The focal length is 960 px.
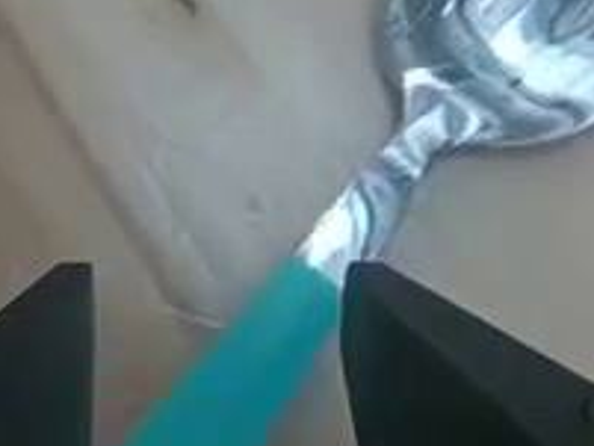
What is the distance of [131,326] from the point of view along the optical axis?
0.438ft

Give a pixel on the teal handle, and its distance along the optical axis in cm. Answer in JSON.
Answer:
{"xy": [220, 370], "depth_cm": 12.5}

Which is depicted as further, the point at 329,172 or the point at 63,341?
the point at 329,172

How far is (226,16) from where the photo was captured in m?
0.14

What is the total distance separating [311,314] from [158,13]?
0.05 metres

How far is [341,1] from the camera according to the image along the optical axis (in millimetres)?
146

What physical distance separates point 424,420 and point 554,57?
7.1cm

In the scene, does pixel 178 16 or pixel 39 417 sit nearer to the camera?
pixel 39 417

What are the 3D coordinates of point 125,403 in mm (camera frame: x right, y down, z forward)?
(-24, 24, 132)

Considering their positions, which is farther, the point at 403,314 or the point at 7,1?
the point at 7,1

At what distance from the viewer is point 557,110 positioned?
141mm

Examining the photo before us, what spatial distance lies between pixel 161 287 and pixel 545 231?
5.4 cm

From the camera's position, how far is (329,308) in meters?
0.13

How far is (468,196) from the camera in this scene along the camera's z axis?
14.3 cm

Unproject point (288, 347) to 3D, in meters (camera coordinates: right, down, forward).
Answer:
(-0.002, 0.016, 0.128)

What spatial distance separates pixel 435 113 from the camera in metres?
0.14

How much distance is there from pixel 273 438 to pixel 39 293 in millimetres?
51

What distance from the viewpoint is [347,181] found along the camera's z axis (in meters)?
0.14
